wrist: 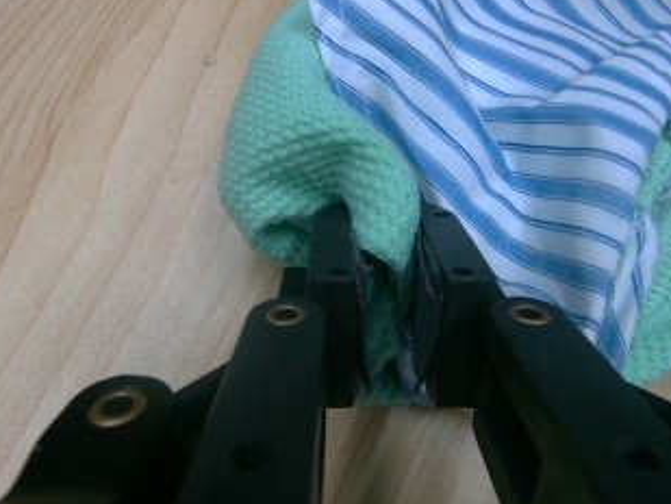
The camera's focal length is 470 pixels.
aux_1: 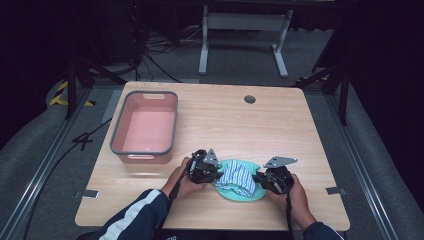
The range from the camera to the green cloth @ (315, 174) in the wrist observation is 10 cm.
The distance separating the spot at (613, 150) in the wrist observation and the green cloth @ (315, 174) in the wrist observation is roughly 6 cm.
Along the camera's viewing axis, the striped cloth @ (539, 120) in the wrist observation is 11 cm out.
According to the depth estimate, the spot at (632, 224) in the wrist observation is 10 cm from the camera.
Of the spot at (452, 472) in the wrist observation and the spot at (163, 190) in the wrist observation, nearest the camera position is the spot at (452, 472) in the wrist observation.
